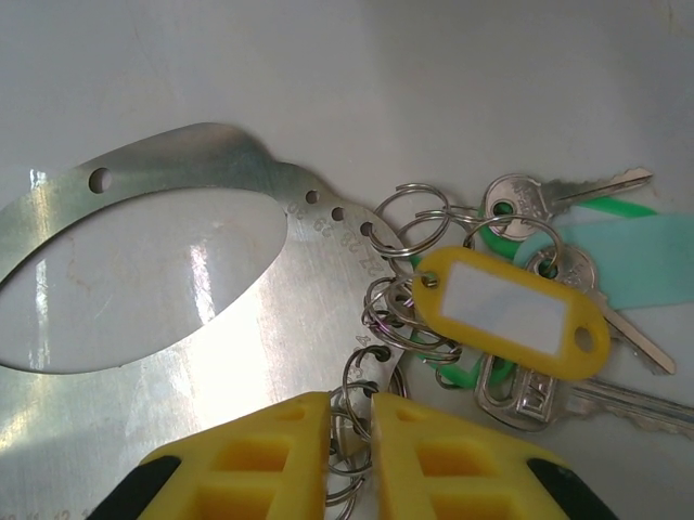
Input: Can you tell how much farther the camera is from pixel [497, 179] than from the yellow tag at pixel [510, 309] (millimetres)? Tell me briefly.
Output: 21 millimetres, approximately.
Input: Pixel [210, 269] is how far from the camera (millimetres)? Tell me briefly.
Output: 131 millimetres or so.
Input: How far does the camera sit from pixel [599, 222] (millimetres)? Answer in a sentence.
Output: Pixel [599, 222] sits about 111 millimetres away.
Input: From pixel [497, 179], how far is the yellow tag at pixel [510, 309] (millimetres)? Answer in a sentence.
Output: I'd say 40 millimetres.
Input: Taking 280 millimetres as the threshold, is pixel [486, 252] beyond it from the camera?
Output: no
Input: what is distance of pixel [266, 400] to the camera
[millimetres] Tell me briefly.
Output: Somewhere near 119 millimetres.
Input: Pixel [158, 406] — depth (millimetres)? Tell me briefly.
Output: Roughly 126 millimetres from the viewpoint.
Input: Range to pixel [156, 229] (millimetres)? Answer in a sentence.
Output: It's 137 millimetres away.
